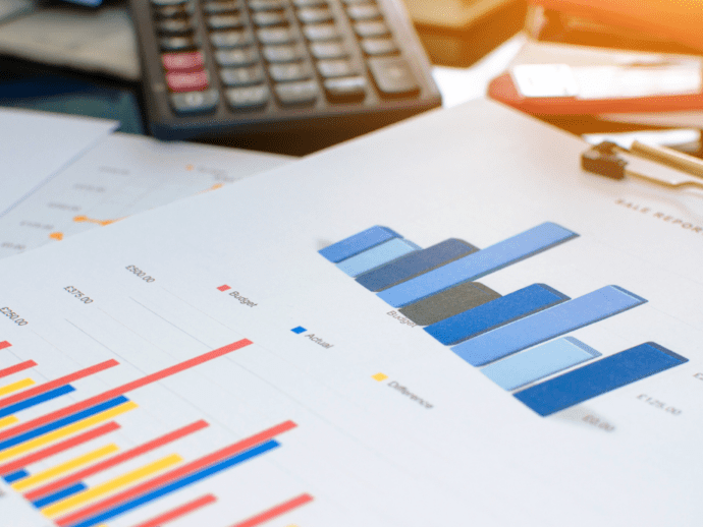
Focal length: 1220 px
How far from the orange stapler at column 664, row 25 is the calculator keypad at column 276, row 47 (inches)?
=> 6.6 in
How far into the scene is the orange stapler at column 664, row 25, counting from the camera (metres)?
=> 0.521 m
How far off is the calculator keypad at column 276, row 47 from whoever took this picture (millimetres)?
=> 539 mm
